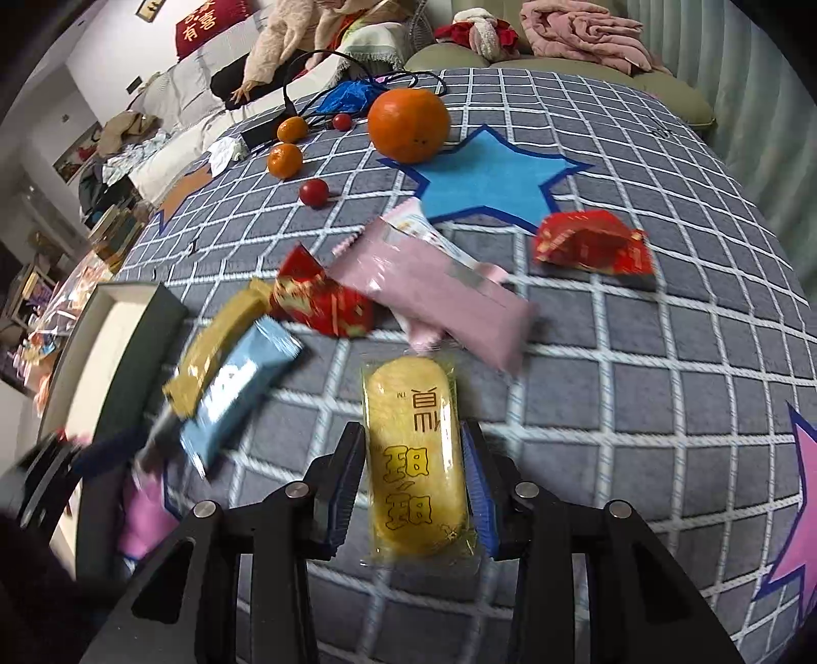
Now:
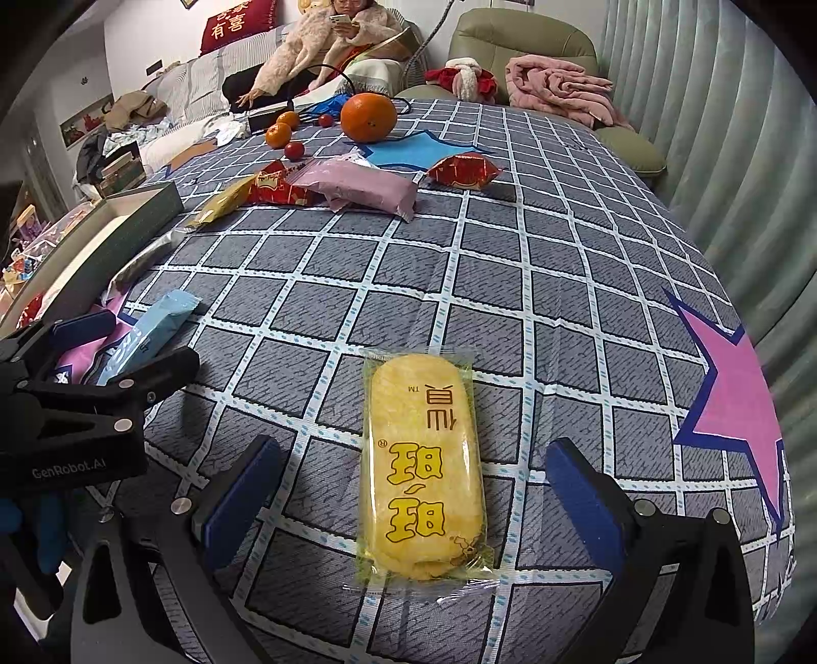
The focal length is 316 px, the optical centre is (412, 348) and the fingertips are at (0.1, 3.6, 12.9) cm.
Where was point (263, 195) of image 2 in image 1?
[293, 317]
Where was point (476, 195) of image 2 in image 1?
[610, 285]
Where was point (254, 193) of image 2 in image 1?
[276, 310]
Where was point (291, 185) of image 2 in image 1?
[333, 291]
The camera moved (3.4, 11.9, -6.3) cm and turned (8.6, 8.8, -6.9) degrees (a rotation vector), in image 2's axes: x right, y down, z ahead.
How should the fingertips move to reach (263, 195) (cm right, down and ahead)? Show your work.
In image 1: (293, 317)
Lens distortion: too large to triangulate
Depth ≈ 21.2 cm
Right of the camera ≈ -12.0 cm
Down from the camera ≈ -12.3 cm
From the fingertips = (right, down, depth) − fingertips = (-12.0, -12.3, 21.2) − (0.1, 3.6, 12.9) = (-12.1, -15.9, 8.3) cm
Between the fingers? no
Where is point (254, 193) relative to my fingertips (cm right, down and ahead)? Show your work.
In image 1: (276, 310)
Lens distortion: too large to triangulate
Depth ≈ 21.3 cm
Right of the camera ≈ -13.0 cm
Down from the camera ≈ -12.8 cm
From the fingertips = (right, down, depth) − fingertips = (-13.0, -12.8, 21.3) − (0.1, 3.6, 12.9) = (-13.1, -16.4, 8.4) cm
Between the fingers? no
